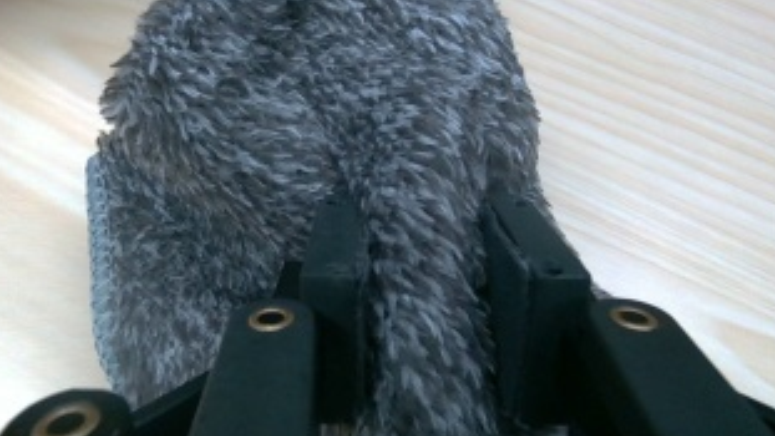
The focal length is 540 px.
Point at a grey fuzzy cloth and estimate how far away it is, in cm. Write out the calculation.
Position in the image: (320, 75)
Opposite edges: (92, 229), (539, 184)
Span in the image = sqrt((539 - 92)**2 + (229 - 184)**2) = 449 px
True span ~ 9.7 cm
Depth = focal length * true span / span in the image = 540 * 9.7 / 449 = 11.7 cm
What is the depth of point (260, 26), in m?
0.125
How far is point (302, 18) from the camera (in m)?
0.130
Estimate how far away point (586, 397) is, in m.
0.070
